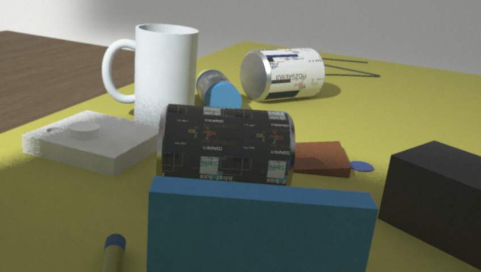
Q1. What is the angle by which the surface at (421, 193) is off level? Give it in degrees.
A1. roughly 90 deg

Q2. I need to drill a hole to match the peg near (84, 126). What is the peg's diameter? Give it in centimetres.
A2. roughly 2.9 centimetres

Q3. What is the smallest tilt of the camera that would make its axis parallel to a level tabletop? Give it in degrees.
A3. roughly 20 deg

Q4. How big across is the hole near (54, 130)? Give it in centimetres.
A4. roughly 1.6 centimetres

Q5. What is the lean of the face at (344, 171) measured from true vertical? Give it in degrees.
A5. roughly 2 deg

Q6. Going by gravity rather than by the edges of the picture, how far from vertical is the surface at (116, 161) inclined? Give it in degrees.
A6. roughly 0 deg

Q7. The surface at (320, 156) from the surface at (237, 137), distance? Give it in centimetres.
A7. roughly 15.2 centimetres

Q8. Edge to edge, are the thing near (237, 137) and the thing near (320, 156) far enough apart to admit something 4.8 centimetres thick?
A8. nope

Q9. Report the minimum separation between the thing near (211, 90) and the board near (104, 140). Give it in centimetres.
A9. roughly 10.1 centimetres

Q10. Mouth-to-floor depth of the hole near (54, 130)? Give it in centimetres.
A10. roughly 0.4 centimetres

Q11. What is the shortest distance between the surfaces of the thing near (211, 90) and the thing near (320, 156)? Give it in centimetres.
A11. roughly 8.6 centimetres

